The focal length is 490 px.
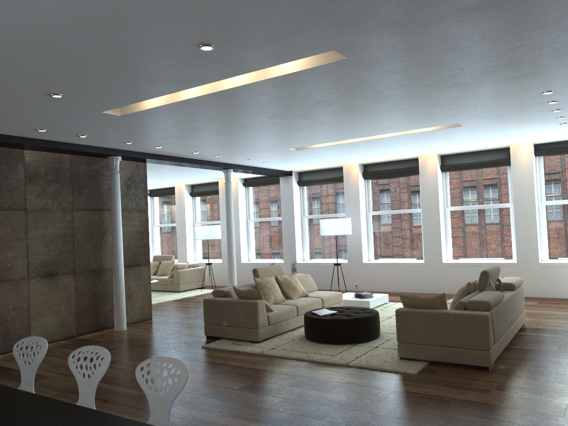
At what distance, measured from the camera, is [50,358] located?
21.2 ft

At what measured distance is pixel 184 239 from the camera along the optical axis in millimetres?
14668

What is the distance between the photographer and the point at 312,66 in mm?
4410

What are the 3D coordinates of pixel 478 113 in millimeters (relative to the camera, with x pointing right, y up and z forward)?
(2633, 1344, 6642)

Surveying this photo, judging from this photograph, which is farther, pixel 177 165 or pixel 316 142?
pixel 177 165

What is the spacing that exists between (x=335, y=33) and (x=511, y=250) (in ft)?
26.2

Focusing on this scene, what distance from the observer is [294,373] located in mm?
5329

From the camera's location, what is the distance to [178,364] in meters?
2.85

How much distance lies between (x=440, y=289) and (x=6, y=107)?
28.4 feet

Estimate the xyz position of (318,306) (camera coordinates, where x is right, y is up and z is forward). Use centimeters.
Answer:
(56, -153, 803)

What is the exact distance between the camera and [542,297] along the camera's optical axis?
9427 millimetres

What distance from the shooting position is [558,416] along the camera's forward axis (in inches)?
152

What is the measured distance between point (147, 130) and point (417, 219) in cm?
669

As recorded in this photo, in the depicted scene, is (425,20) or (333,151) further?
(333,151)

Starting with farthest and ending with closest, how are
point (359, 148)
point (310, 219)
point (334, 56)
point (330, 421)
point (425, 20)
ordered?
point (310, 219)
point (359, 148)
point (334, 56)
point (330, 421)
point (425, 20)

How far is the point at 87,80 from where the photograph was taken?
176 inches

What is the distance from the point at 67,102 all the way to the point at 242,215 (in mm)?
8627

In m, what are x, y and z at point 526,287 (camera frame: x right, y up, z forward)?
(4.73, -1.45, 9.58)

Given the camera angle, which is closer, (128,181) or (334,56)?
(334,56)

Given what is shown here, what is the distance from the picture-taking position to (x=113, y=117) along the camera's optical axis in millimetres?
5911

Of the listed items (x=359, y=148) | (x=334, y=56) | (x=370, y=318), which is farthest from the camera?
(x=359, y=148)

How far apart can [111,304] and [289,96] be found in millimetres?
5095

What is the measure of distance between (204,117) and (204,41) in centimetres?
252
